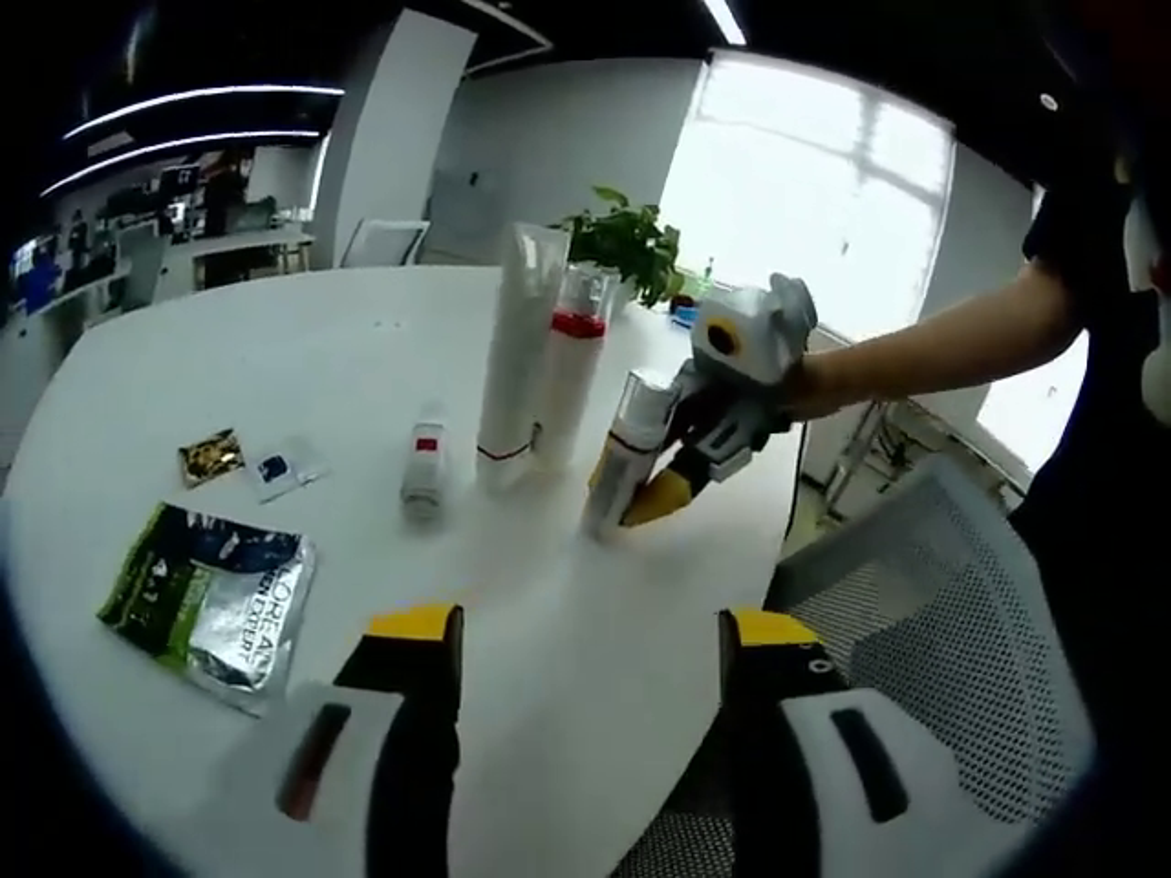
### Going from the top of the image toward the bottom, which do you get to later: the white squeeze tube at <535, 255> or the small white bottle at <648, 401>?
the small white bottle

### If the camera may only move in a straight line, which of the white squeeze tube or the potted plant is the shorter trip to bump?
the white squeeze tube

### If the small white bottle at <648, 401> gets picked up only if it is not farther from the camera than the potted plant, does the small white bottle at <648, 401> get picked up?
yes

